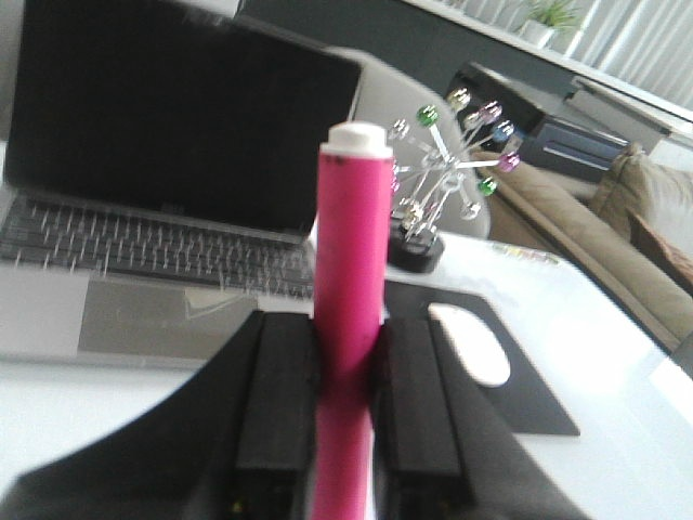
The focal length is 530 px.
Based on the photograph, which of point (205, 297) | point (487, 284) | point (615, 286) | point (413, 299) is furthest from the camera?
point (615, 286)

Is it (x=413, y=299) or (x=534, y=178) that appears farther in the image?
(x=534, y=178)

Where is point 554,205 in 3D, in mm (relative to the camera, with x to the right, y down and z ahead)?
(570, -84, 1467)

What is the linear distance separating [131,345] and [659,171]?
5.673ft

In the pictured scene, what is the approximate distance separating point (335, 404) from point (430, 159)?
57.4cm

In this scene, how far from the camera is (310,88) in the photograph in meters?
0.540

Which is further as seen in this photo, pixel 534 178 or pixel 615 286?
pixel 534 178

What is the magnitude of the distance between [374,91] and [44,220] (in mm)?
586

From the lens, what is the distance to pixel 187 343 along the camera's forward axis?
40.5cm

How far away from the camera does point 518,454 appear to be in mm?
76

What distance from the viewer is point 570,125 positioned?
1.877 m

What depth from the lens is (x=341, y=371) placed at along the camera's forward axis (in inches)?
4.24

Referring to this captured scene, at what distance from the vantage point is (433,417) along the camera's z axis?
84 mm

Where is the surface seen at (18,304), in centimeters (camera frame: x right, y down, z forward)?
(-23.1, 4.8, 37.7)

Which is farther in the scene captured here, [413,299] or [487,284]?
[487,284]

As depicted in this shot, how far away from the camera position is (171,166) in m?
0.528

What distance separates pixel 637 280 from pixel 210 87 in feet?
3.604

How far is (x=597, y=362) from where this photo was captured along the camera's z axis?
654 mm

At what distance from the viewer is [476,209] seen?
2.234 ft

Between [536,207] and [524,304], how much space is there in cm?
85.0

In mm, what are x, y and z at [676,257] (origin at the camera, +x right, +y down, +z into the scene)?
(803, 52, 1308)

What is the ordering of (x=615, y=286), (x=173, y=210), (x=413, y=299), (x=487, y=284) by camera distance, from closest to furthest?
(x=173, y=210), (x=413, y=299), (x=487, y=284), (x=615, y=286)

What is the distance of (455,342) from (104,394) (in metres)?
0.316
